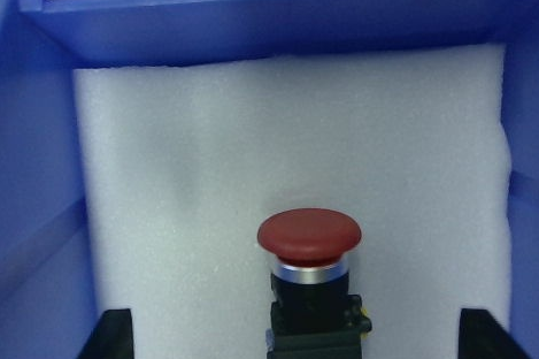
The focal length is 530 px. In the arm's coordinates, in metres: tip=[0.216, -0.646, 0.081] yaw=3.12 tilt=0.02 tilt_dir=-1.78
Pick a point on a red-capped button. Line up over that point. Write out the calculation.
Red-capped button: at (309, 292)
Going straight down, the gripper lands at: (294, 281)
Offset right in the image: about 0.005 m
Offset up in the image: about -0.005 m
Image right, in the arm's axes = (cos(yaw), sin(yaw)) = (cos(3.12), sin(3.12)) = (-1.000, 0.022)
Image up, in the arm's axes = (-sin(yaw), cos(yaw)) = (-0.022, -1.000)
Move = offset right * image right + offset up * image up = 0.005 * (-1.000, 0.022) + (-0.005) * (-0.022, -1.000) = (-0.005, 0.005) m
Target = tip + move = (0.216, -0.646) + (-0.005, 0.005) = (0.211, -0.641) m
Distance to move = sqrt((-0.005)^2 + 0.005^2) = 0.007 m
Lined up to begin with (within 0.02 m)? 0.007 < 0.02, so yes
